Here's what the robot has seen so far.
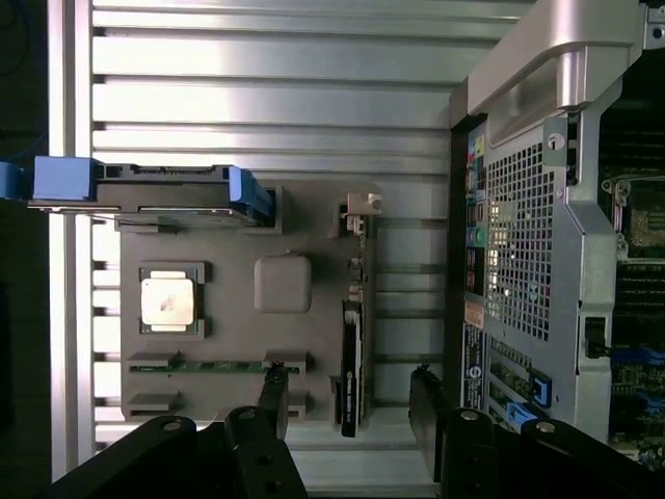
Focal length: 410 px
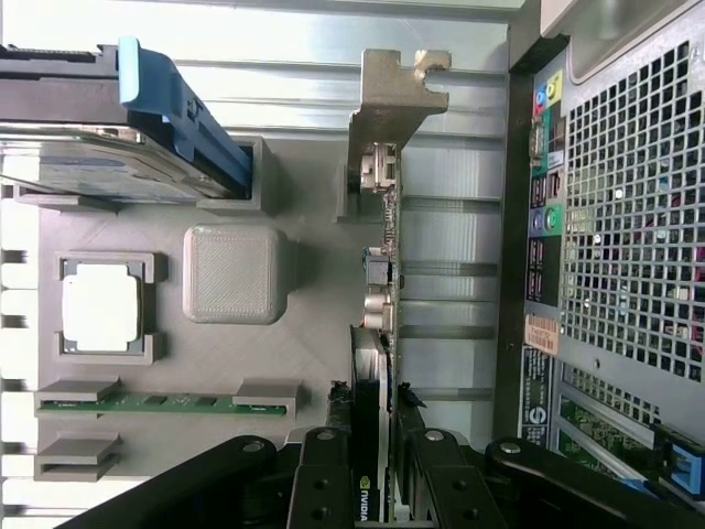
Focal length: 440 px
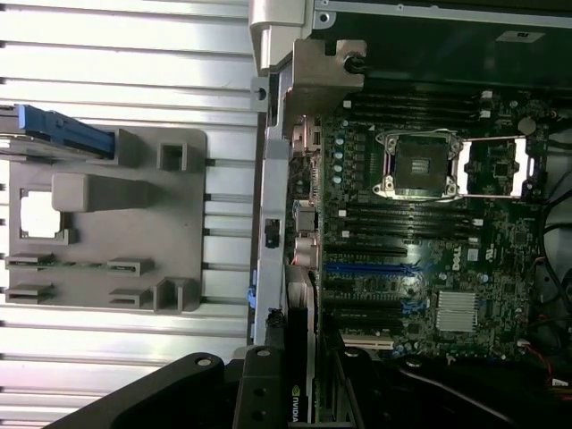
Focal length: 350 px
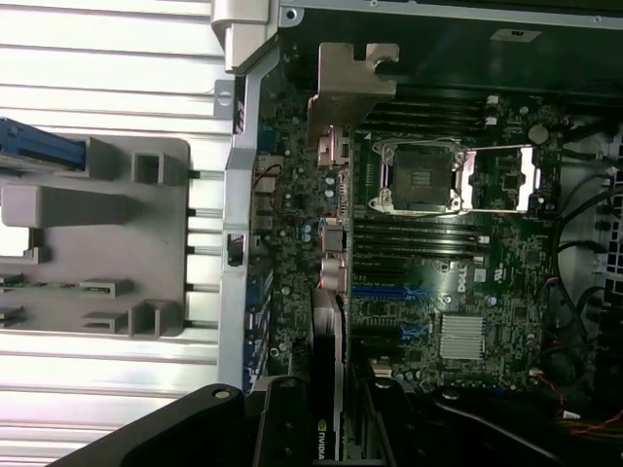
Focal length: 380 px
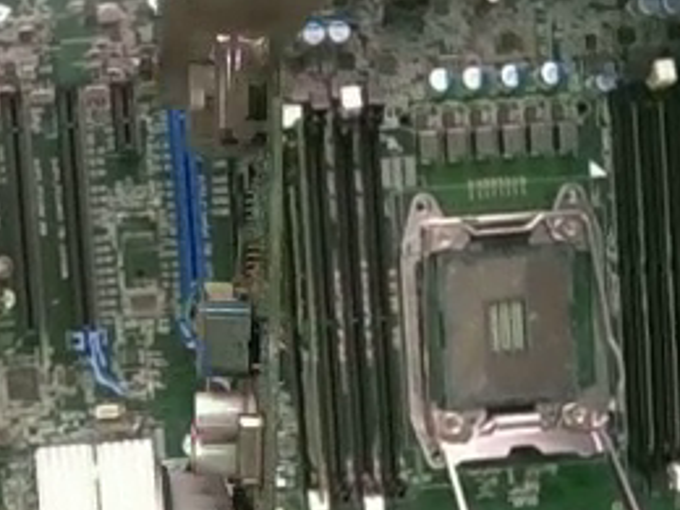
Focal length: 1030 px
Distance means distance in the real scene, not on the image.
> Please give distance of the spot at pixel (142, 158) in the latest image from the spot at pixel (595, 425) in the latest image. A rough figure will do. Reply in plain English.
The vector from the spot at pixel (142, 158) in the latest image to the spot at pixel (595, 425) in the latest image has a length of 20 cm.
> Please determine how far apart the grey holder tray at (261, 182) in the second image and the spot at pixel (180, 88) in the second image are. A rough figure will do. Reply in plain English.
The distance separating the grey holder tray at (261, 182) in the second image and the spot at pixel (180, 88) in the second image is roughly 10 cm.
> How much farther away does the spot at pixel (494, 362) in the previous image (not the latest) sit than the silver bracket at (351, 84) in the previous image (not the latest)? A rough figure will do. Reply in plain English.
From the camera, the spot at pixel (494, 362) in the previous image (not the latest) is more distant than the silver bracket at (351, 84) in the previous image (not the latest) by 28 cm.
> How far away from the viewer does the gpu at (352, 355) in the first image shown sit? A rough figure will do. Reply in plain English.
The z-distance from the camera to the gpu at (352, 355) in the first image shown is 28 cm.
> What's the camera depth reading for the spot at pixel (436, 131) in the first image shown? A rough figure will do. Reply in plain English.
From the lens, the spot at pixel (436, 131) in the first image shown is about 36 cm away.
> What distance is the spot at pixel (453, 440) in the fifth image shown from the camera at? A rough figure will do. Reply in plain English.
The camera is separated from the spot at pixel (453, 440) in the fifth image shown by 39 cm.
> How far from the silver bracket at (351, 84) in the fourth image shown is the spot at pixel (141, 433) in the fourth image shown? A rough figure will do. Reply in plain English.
The silver bracket at (351, 84) in the fourth image shown lies at a distance from the spot at pixel (141, 433) in the fourth image shown of about 11 cm.
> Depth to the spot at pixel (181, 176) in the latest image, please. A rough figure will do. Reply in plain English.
The photo places the spot at pixel (181, 176) in the latest image at a depth of 37 cm.
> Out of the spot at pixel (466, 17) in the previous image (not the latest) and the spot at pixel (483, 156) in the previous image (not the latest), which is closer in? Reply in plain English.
Of the spot at pixel (466, 17) in the previous image (not the latest) and the spot at pixel (483, 156) in the previous image (not the latest), nearest the camera position is the spot at pixel (466, 17) in the previous image (not the latest).
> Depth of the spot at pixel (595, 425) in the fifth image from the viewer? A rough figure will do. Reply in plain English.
The spot at pixel (595, 425) in the fifth image appears at a camera distance of 40 cm.
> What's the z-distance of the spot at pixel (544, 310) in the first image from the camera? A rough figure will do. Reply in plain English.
Measured from the camera, the spot at pixel (544, 310) in the first image is 22 cm away.
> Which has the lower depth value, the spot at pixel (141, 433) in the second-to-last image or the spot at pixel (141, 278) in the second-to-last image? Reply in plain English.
Of the spot at pixel (141, 278) in the second-to-last image and the spot at pixel (141, 433) in the second-to-last image, the one nearer the lens is the spot at pixel (141, 433) in the second-to-last image.
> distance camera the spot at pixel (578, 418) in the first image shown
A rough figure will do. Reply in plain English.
The distance between the lens and the spot at pixel (578, 418) in the first image shown is 19 cm.
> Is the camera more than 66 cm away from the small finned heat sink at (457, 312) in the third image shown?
no
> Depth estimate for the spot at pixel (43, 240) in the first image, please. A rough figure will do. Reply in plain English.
The distance from the camera to the spot at pixel (43, 240) in the first image is 120 cm.
